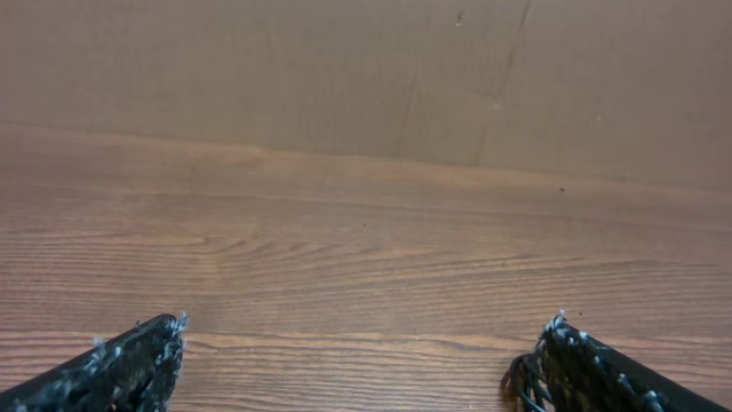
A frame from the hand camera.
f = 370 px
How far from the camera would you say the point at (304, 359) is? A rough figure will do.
Approx. 277 mm
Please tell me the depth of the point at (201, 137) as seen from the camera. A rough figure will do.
Approx. 581 mm
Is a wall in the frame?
Yes
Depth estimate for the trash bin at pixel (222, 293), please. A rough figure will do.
Not in frame
